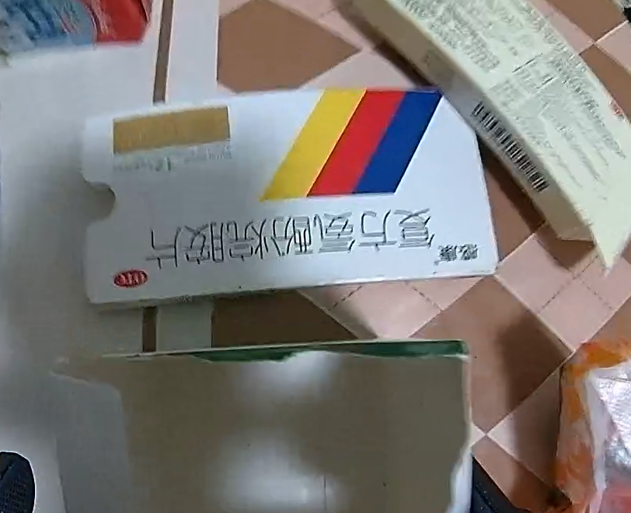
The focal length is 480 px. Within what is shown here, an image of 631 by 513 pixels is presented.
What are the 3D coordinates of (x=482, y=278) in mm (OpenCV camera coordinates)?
(66, 7, 180)

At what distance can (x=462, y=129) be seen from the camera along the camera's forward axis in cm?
18.0

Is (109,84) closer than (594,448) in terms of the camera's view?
No

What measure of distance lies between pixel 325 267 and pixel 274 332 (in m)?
0.030

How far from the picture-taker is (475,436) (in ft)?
0.552

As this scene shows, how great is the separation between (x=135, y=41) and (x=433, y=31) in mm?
123

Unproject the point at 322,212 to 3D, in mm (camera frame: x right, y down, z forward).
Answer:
(2, -15, 169)

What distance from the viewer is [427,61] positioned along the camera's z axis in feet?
0.575

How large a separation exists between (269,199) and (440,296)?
7.2cm

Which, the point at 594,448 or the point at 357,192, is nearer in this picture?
the point at 594,448

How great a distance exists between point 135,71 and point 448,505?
0.191m

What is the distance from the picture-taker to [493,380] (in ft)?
0.567

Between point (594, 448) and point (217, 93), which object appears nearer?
point (594, 448)

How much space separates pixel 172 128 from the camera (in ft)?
0.558

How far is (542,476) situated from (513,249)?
0.093 meters

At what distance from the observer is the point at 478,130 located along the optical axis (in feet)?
0.585

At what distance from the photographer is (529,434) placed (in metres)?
0.171

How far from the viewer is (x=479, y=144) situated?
0.189 m

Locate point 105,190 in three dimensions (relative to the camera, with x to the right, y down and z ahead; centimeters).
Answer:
(-8.0, -2.7, 17.2)

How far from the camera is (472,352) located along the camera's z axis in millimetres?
174

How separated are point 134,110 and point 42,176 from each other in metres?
0.047
